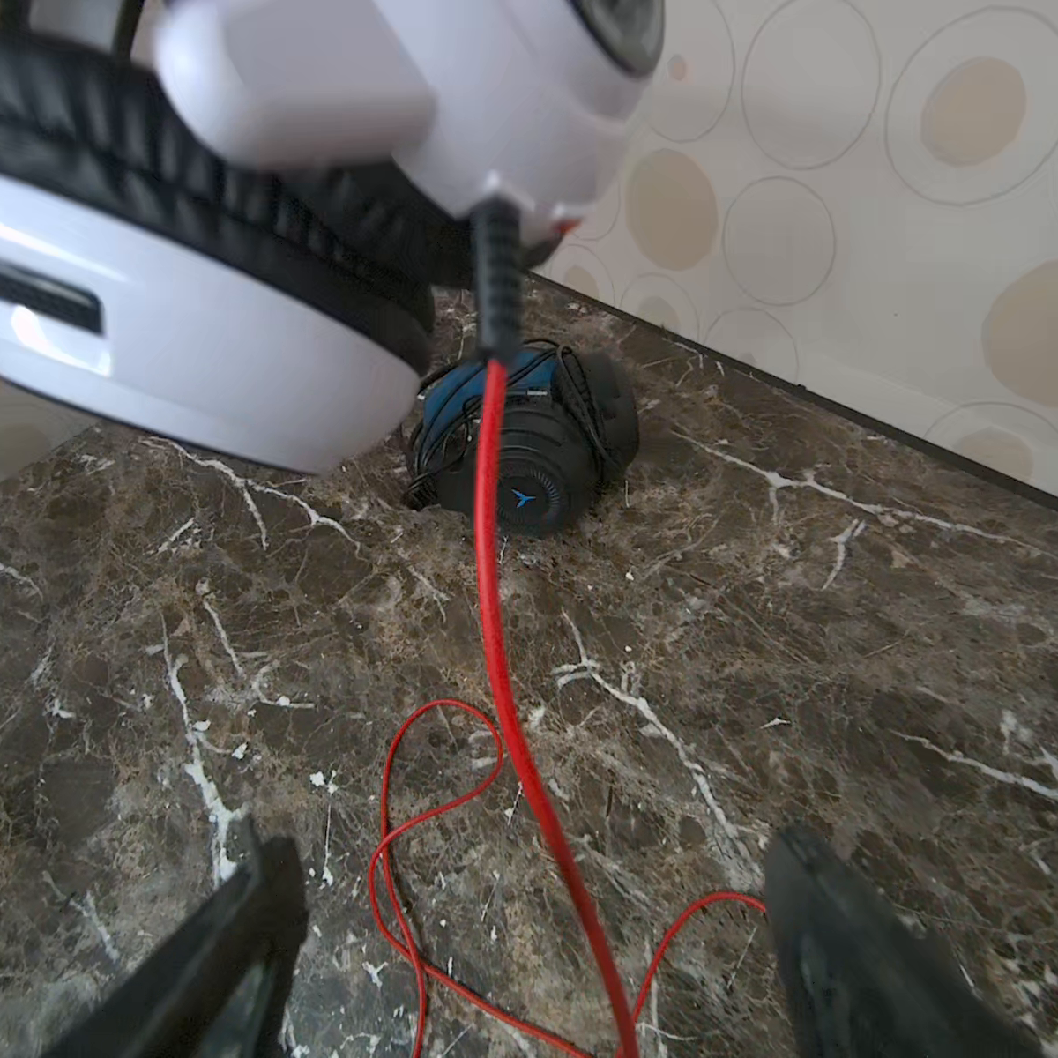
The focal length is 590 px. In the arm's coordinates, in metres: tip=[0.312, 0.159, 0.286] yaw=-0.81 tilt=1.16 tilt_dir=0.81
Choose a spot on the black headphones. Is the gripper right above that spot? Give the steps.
Black headphones: pixel (571, 416)
Going straight down, the gripper lands at: (590, 991)
Offset right in the picture ≈ 0.009 m (measured in the arm's xy plane; from this camera angle, the point appears left of the landing spot)
Offset up in the picture ≈ 0.313 m
Picture right, in the arm's axes = (cos(yaw), sin(yaw)) = (cos(-0.81), sin(-0.81)) = (0.689, -0.724)
Picture up, in the arm's axes = (-sin(yaw), cos(yaw)) = (0.724, 0.689)
Move = offset right × picture right + offset up × picture up = 0.009 × (0.689, -0.724) + 0.313 × (0.724, 0.689) = (0.233, 0.209) m
Goal = tip + move = (0.312, 0.159) + (0.233, 0.209) = (0.545, 0.368) m
Distance to move = √(0.233² + 0.209²) = 0.313 m
Lined up (within 0.02 m)? 0.313 ≥ 0.02, so no
